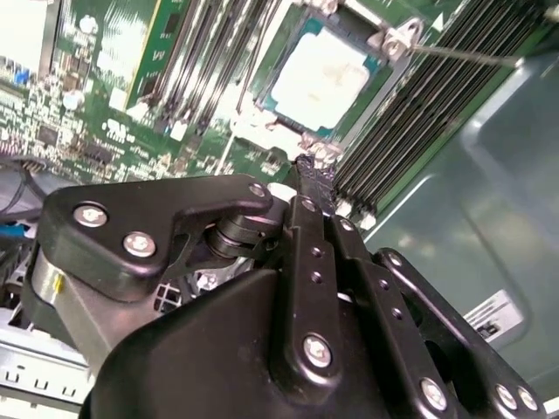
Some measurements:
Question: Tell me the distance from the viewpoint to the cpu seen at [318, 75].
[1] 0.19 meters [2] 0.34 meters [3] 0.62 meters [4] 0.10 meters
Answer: [1]

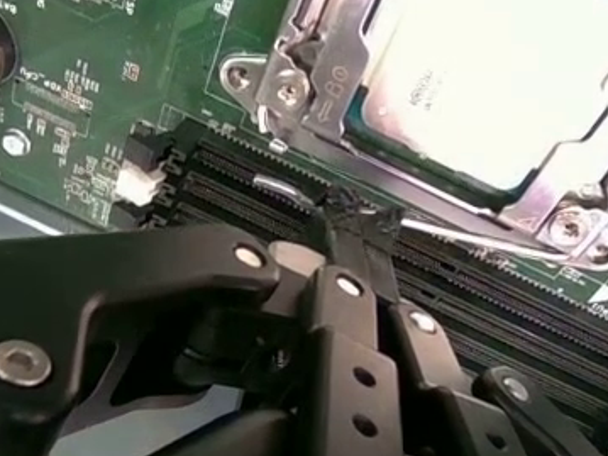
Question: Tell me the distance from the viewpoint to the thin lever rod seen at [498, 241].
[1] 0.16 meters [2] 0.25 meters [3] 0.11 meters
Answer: [1]

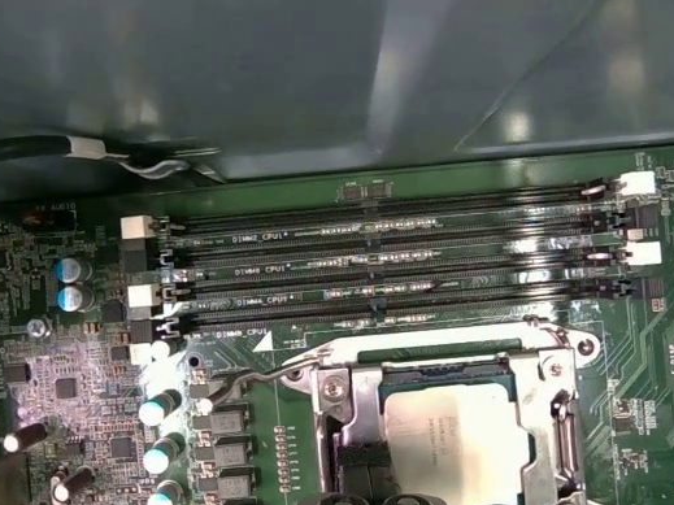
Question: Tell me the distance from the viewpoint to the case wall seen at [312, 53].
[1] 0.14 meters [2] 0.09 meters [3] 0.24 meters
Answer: [2]

